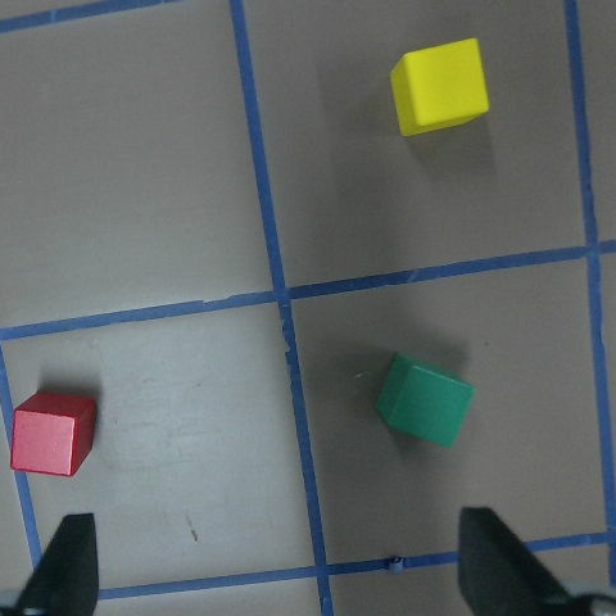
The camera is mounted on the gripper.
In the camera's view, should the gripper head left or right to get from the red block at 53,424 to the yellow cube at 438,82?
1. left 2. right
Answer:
2
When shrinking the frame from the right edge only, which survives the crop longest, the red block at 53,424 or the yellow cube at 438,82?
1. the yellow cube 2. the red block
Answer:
2
